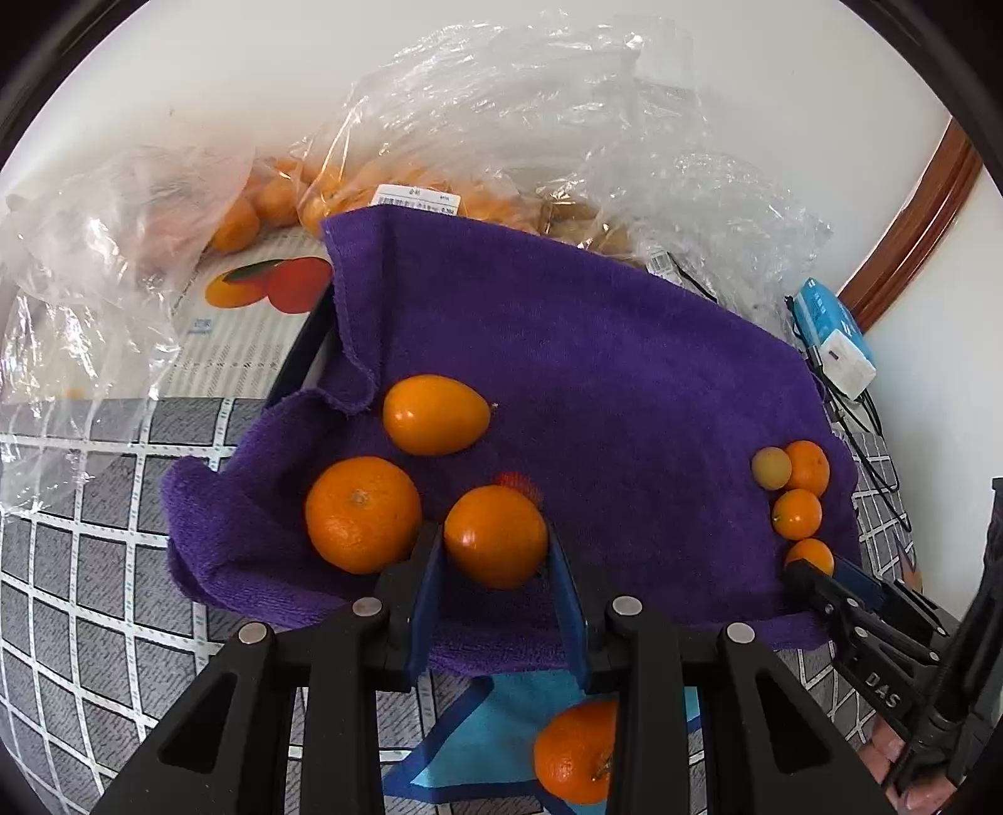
Hey, how wide's the oval orange fruit at column 435, row 413?
A. 30 mm B. 15 mm C. 59 mm D. 8 mm
A
What distance is the mandarin at column 362, row 513 from the camera at?
A. 198 mm B. 111 mm C. 353 mm D. 629 mm
B
What is the real-world size of the oval orange fruit at column 435, row 413 at its longest?
A. 21 mm B. 42 mm
B
What's the range from the camera to the purple towel at column 596, row 350?
A. 111 mm B. 402 mm C. 212 mm D. 59 mm
C
